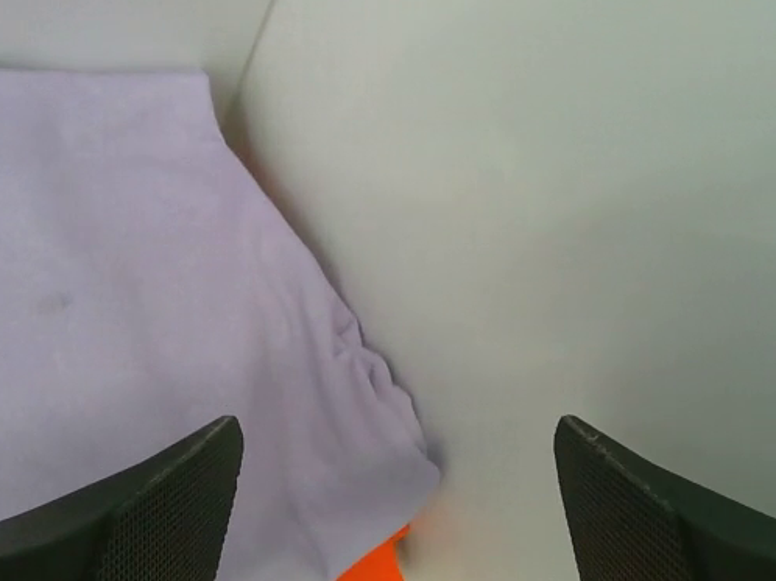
Ignoring left-right and up-down, how far ahead of the fingers along the gripper's pointing direction is the lavender cloth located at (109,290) in centimeters? Leave out the unit.

6.7

Should the hand be moved left or right to match up with the lavender cloth?

left

